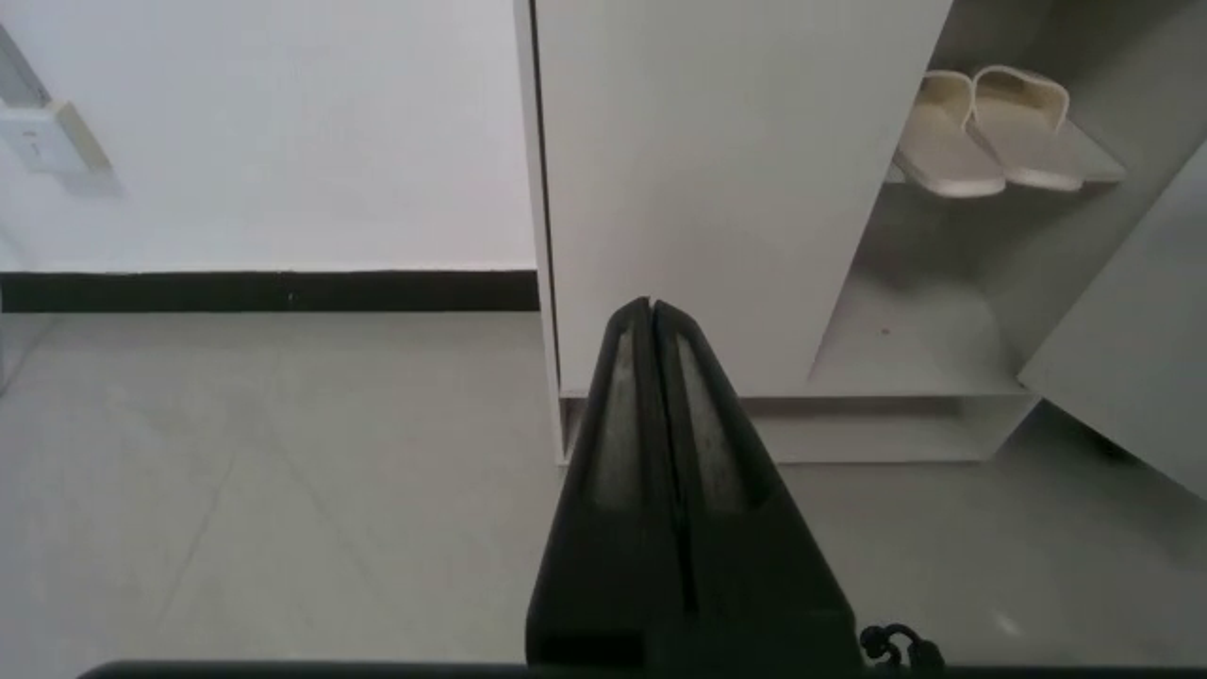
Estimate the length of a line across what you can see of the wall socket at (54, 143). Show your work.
True size: about 8.1 cm
Edge pixels: (54, 102), (54, 172)
Size in pixels = 172 - 102 = 70 px
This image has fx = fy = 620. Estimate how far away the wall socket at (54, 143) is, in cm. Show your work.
Distance from the camera = focal length * true size / size in pixels = 620 * 8.1 / 70 = 71.7 cm
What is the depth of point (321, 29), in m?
0.627
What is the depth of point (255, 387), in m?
0.804
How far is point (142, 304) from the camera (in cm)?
87.7
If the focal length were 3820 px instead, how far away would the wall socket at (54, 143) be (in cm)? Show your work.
Distance from the camera = focal length * true size / size in pixels = 3820 * 8.1 / 70 = 442.0 cm
